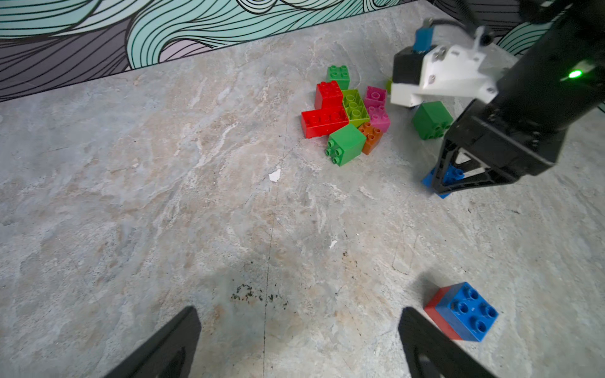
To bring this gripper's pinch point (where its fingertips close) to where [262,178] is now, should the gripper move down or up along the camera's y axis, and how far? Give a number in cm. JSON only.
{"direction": "up", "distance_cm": 6.8}

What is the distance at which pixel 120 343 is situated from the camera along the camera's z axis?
191 mm

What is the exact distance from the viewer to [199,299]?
0.688 ft

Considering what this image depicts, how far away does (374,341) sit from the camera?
0.648 ft

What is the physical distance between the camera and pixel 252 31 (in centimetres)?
46.8

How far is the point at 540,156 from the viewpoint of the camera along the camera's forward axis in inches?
6.03

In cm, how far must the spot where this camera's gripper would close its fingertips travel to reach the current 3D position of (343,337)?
13.5

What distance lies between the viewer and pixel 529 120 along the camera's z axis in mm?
164

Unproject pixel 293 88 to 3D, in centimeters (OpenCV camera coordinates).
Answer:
(-0.9, -17.4, 37.9)

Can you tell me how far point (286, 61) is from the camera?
419 millimetres

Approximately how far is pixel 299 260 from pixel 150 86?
0.38m

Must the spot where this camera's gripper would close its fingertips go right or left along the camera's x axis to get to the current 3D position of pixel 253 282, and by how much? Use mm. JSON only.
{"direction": "left", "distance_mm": 47}

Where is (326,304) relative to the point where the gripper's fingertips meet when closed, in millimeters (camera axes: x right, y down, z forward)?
(28, 54, 116)

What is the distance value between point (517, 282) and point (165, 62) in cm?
60.9

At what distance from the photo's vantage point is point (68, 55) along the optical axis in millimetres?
360

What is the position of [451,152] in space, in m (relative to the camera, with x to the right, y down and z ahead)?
(0.156, -0.038, 0.216)

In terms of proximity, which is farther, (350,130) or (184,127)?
(184,127)

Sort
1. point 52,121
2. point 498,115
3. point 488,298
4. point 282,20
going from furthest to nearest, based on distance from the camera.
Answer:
point 282,20, point 52,121, point 488,298, point 498,115

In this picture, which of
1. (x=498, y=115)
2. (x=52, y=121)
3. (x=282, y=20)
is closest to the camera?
(x=498, y=115)

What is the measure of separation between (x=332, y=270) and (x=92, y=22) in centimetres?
52.2

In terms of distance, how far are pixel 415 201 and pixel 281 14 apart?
469 mm

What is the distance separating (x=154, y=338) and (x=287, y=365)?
0.15 m

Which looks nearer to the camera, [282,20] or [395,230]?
[395,230]

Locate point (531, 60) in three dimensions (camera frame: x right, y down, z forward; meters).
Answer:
(0.169, -0.090, 0.154)

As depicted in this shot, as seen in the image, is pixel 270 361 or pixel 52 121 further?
pixel 52 121

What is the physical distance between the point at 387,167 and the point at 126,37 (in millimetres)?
498

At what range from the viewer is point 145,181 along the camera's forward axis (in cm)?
27.4
